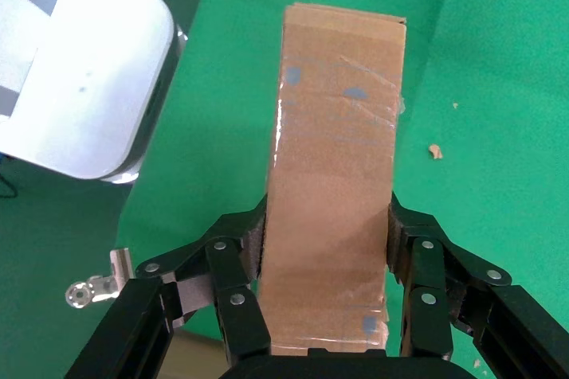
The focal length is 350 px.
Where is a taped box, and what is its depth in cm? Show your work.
Position in the image: (343, 46)
Opposite edges: (269, 177), (391, 185)
Apparent size = sqrt((391 - 269)^2 + (185 - 177)^2) = 122 px
True size ≈ 5.2 cm
Depth = focal length * true size / apparent size = 350 * 5.2 / 122 = 14.9 cm
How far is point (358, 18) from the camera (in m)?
0.15
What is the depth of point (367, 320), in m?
0.14
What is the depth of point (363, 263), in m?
0.15
